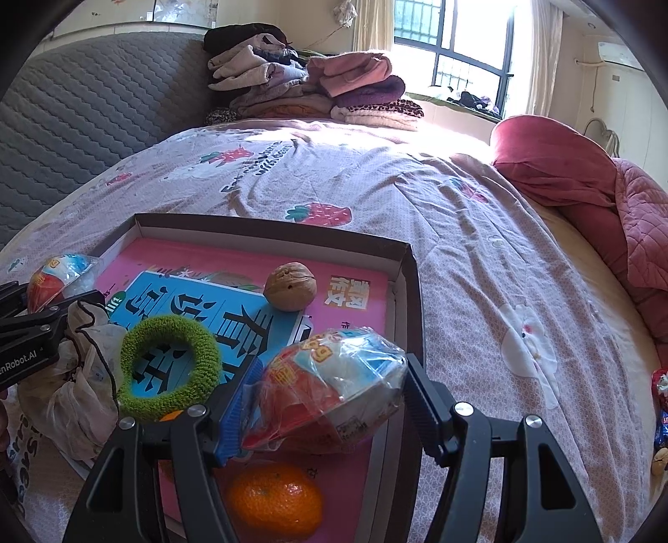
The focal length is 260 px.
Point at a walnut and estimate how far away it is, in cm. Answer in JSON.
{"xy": [290, 291], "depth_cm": 16.0}
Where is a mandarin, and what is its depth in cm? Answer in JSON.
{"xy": [276, 499], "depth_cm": 6.7}
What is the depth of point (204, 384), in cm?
11.2
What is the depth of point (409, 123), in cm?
85.4
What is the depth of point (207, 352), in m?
0.125
